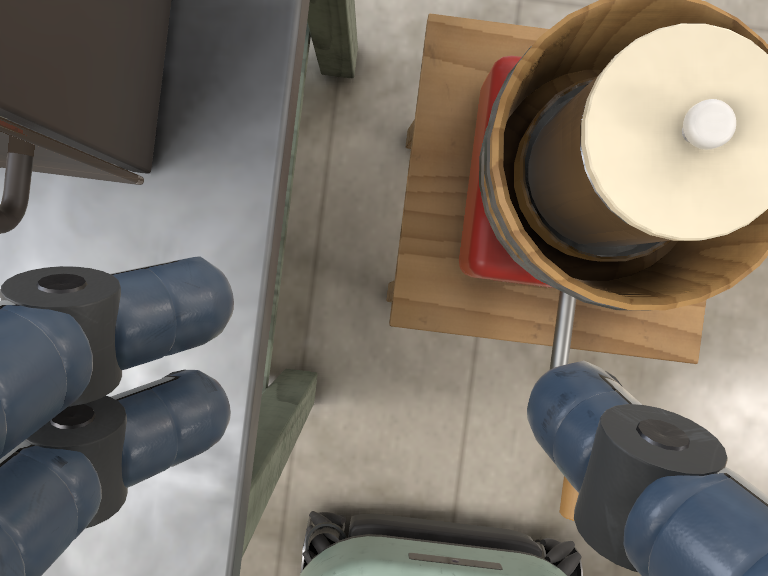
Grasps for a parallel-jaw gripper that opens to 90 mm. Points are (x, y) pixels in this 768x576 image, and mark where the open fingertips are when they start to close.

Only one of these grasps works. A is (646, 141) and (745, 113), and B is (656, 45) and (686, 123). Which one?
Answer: A

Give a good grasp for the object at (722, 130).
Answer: [[680, 92], [713, 168]]

